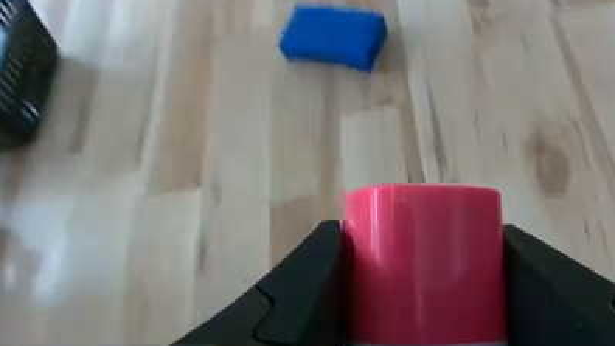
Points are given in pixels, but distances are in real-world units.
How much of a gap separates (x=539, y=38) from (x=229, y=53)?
20.3cm

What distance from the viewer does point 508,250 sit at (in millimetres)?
89

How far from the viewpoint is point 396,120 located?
28.7 cm

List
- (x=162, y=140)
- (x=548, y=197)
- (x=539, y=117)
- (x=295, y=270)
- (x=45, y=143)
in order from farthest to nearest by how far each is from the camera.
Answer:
(x=45, y=143) → (x=162, y=140) → (x=539, y=117) → (x=548, y=197) → (x=295, y=270)

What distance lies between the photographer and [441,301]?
0.267 ft

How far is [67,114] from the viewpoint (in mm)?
380

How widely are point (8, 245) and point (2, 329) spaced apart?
0.177 feet

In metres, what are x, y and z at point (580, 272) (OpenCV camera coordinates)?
(0.044, 0.016, 0.077)

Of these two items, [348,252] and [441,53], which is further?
[441,53]

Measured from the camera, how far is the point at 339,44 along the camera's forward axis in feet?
1.003

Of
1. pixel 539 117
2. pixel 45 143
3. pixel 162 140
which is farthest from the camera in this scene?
pixel 45 143

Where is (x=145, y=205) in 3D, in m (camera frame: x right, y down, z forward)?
(-0.097, 0.020, 0.320)

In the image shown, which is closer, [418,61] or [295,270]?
[295,270]

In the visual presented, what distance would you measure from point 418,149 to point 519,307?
196mm

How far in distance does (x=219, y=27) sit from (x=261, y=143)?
0.111m

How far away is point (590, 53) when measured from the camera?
263 millimetres

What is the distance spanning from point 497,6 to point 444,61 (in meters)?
0.051

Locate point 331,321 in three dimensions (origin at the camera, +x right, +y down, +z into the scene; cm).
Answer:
(0.4, 2.4, 8.2)

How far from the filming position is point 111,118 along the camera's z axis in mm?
364

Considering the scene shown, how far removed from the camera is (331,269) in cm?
8.4

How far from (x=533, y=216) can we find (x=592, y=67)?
9.5 cm

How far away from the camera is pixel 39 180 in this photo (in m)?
0.359

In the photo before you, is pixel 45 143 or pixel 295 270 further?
pixel 45 143
